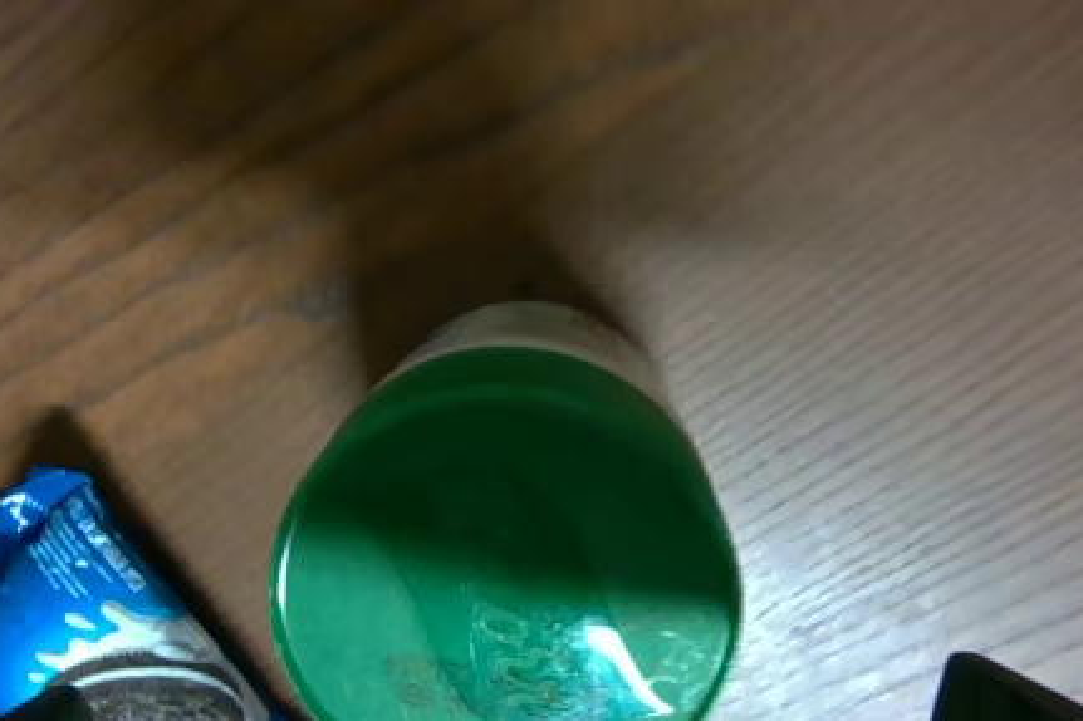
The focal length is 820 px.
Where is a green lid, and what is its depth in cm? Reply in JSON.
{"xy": [511, 599], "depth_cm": 11.0}
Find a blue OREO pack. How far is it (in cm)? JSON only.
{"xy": [41, 611], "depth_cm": 18.4}
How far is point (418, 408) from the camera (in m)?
0.11
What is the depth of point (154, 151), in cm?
18.0
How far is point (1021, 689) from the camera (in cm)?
8.0
